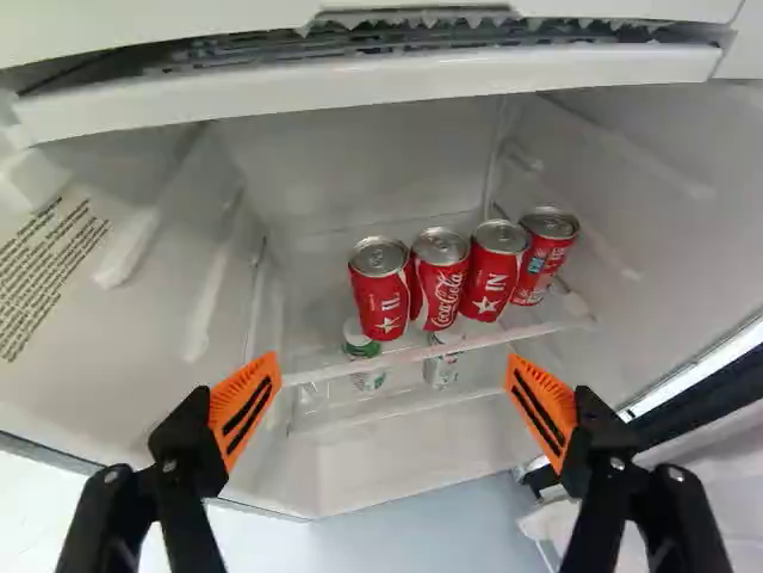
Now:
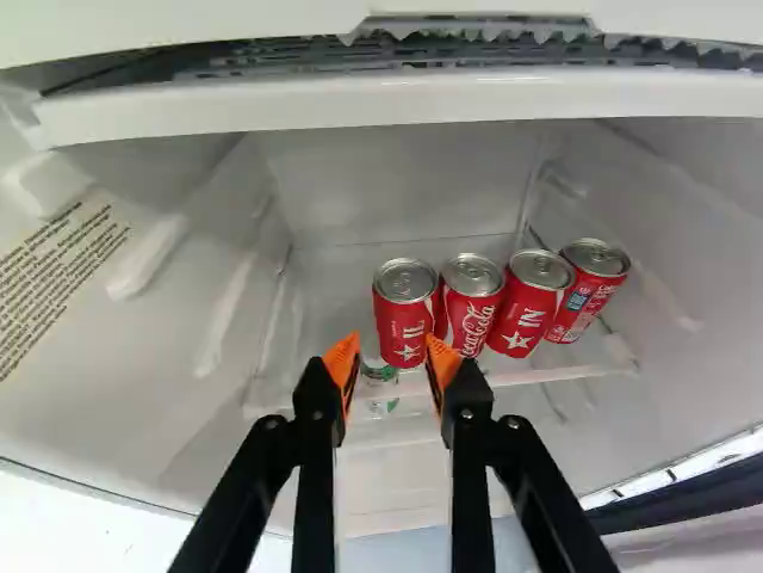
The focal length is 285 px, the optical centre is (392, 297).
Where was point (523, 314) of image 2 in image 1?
[489, 279]
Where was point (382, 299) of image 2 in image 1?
[358, 275]
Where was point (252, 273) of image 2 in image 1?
[229, 265]
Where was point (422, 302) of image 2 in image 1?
[396, 275]
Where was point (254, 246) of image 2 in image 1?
[228, 238]
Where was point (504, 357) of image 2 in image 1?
[477, 322]
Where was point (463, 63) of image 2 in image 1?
[411, 47]
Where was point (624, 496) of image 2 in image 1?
hidden
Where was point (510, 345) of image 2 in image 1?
[481, 310]
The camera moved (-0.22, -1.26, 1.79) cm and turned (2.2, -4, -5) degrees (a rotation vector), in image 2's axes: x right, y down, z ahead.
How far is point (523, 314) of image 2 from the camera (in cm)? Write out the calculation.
In image 1: (489, 279)
Lens distortion: small
Corrected for the turn = (489, 279) rotated by (-2.2, 4, 5) degrees = (512, 299)
Disparity in y = 299 − 314 = -15 px
Pixels from centre = 299 − 297 = 2 px
Depth = (focal length × move down − pixels from centre × move ahead) / disparity = (285 × (-1.26) − 2 × 1.79) / (-15) = (-359.1 − 3.58) / (-15) = -362.68 / (-15) = 24.2 cm
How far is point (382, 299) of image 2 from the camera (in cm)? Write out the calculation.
In image 1: (358, 275)
Lens distortion: small
Corrected for the turn = (358, 275) rotated by (-2.2, 4, 5) degrees = (380, 284)
Disparity in y = 284 − 299 = -15 px
Pixels from centre = 284 − 297 = -13 px
Depth = (focal length × move down − pixels from centre × move ahead) / disparity = (285 × (-1.26) − (-13) × 1.79) / (-15) = (-359.1 − (-23.27)) / (-15) = -335.83 / (-15) = 22.4 cm
